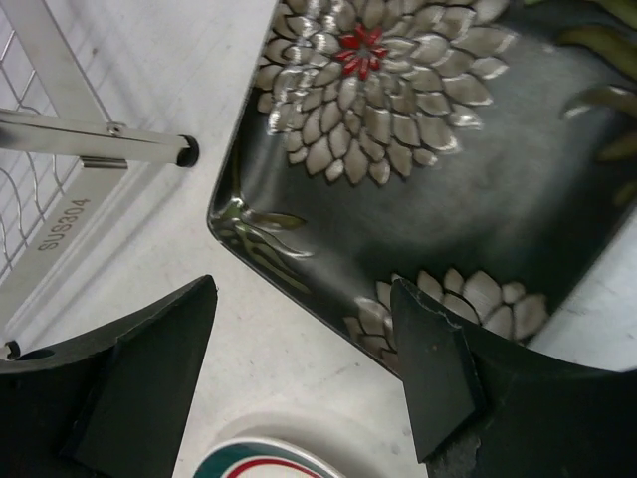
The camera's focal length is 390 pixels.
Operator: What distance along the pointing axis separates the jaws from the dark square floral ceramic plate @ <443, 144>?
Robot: Around 7.9 cm to go.
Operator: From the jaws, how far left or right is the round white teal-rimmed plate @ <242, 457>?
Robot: Looks like 4.9 cm left.
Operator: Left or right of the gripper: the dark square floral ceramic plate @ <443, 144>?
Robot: Right for the dark square floral ceramic plate @ <443, 144>.
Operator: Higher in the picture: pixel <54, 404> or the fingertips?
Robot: In the picture, the fingertips appear higher than pixel <54, 404>.
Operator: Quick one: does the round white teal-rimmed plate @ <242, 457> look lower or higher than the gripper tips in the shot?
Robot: The round white teal-rimmed plate @ <242, 457> is lower in the shot.
